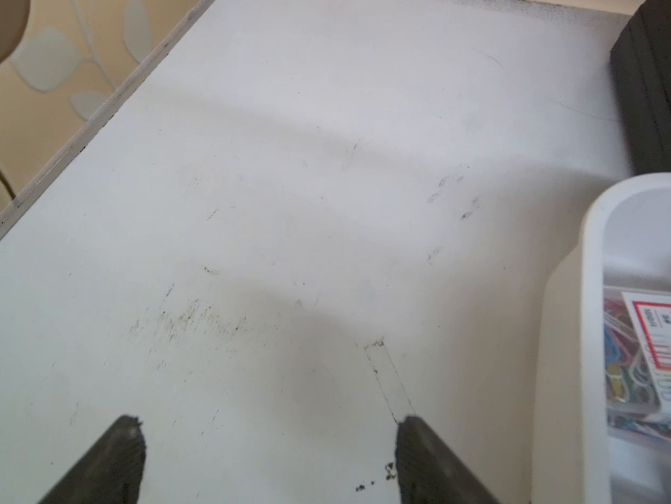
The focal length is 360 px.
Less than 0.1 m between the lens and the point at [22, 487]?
Nope
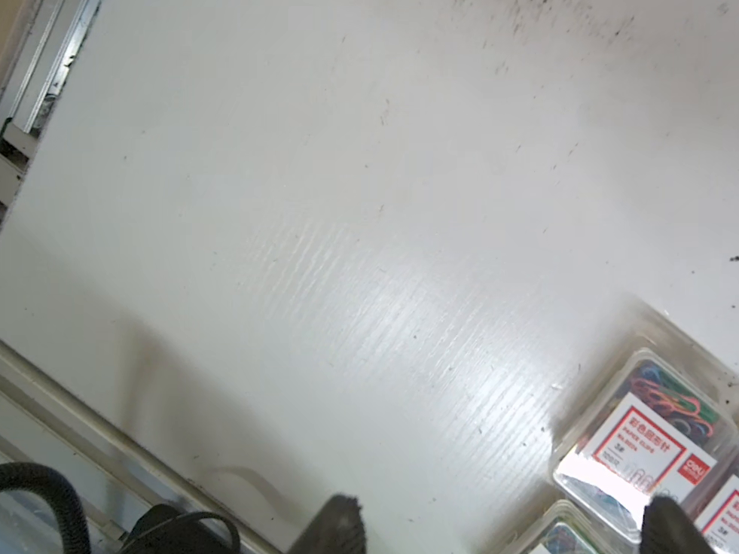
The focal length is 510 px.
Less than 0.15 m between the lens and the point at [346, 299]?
Nope
